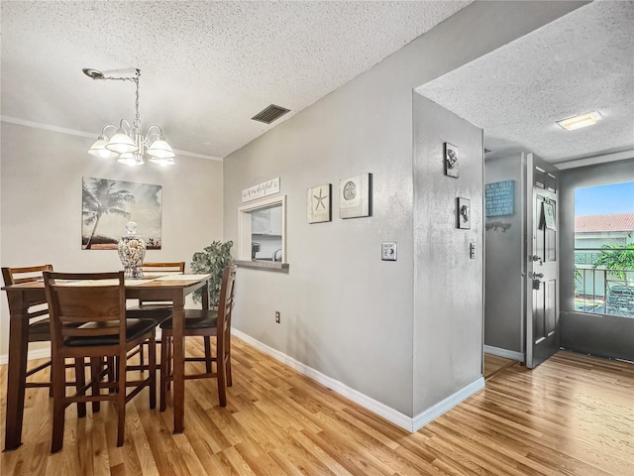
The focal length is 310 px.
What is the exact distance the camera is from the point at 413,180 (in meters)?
2.02

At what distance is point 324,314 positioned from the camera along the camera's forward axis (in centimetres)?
272

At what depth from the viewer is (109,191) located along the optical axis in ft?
12.4

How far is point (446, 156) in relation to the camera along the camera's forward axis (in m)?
2.27

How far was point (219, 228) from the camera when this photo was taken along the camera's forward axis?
462 cm

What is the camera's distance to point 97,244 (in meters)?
3.69

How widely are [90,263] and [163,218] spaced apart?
963 millimetres

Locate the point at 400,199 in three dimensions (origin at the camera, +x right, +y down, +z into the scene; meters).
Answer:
(0.56, -0.25, 2.09)

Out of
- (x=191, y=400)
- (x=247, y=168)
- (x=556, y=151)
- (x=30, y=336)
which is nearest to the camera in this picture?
(x=30, y=336)

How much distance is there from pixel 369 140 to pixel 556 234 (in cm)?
268

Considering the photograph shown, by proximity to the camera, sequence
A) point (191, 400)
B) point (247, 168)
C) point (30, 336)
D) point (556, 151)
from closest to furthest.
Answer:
point (30, 336) → point (191, 400) → point (556, 151) → point (247, 168)

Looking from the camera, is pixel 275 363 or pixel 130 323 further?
pixel 275 363

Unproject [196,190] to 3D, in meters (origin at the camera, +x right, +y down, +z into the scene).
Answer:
(-1.70, -0.67, 4.44)

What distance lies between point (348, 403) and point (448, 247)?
1379mm

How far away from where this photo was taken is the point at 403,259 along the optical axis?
2.06 metres

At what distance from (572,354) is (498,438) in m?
2.28

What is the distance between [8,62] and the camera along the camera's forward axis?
7.38ft

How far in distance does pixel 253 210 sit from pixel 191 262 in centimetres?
109

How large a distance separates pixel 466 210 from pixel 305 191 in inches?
54.7

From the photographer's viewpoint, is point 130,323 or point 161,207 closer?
point 130,323

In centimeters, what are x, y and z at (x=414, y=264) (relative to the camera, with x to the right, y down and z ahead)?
(62, 17, 201)

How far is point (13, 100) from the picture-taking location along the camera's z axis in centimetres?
284

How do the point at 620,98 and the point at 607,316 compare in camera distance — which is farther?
the point at 607,316
